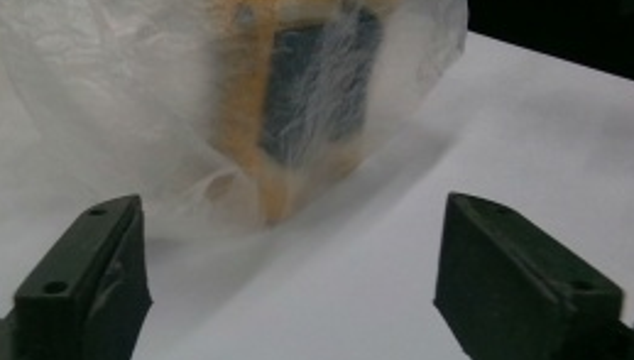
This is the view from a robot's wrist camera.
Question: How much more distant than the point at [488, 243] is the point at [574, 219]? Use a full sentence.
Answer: The difference in camera distance, the point at [574, 219] minus the point at [488, 243], is 26.8 cm.

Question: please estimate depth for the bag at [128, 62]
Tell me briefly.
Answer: The bag at [128, 62] sits 19.0 cm from the camera.

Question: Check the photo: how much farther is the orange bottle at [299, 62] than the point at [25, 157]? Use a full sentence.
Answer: The depth gap between the point at [25, 157] and the farther orange bottle at [299, 62] is 3.6 cm.

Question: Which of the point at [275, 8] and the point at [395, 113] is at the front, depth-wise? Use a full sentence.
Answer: In the depth comparison of the point at [275, 8] and the point at [395, 113], the closer one is the point at [275, 8].

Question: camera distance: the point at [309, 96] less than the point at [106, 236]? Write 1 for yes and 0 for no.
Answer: 0

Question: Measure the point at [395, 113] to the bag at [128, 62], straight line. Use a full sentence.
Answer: The distance separating the point at [395, 113] and the bag at [128, 62] is roughly 20.1 cm.

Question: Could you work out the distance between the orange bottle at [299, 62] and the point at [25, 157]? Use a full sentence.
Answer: The segment joining the orange bottle at [299, 62] and the point at [25, 157] has a length of 12.9 cm.

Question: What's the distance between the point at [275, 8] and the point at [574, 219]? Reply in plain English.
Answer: Straight-line distance, the point at [275, 8] to the point at [574, 219]: 24.1 cm.

